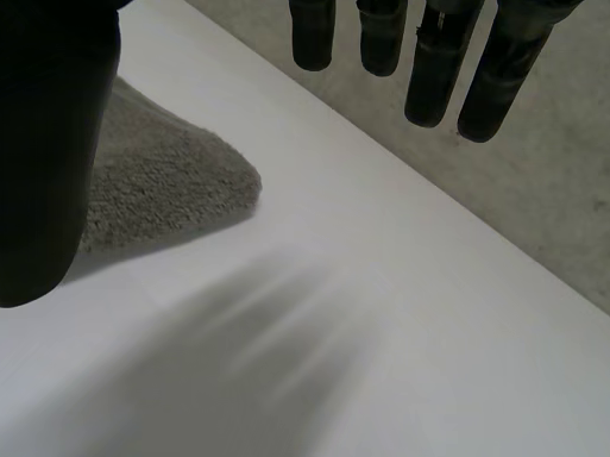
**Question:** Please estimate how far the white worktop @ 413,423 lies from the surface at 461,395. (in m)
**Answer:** Just about 0.059 m.

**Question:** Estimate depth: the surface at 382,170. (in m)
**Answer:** About 0.617 m from the camera.

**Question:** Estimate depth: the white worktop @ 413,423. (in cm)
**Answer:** Its depth is about 27.3 cm.

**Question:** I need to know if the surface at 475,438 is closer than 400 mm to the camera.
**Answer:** Yes

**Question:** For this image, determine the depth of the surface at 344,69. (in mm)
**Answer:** About 725 mm from the camera.

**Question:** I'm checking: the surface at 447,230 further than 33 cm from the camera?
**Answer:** Yes

